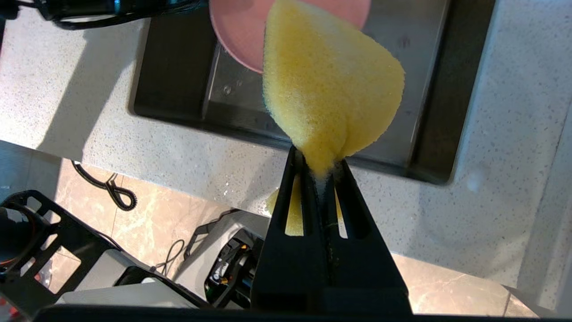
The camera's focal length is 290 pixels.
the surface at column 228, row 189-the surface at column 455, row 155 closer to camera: The surface at column 455, row 155
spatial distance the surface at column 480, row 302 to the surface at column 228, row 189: 123.0cm
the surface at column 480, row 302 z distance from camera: 113.9cm
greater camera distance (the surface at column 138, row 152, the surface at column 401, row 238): The surface at column 138, row 152
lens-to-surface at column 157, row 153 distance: 45.7cm
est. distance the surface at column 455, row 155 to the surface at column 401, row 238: 13.0cm
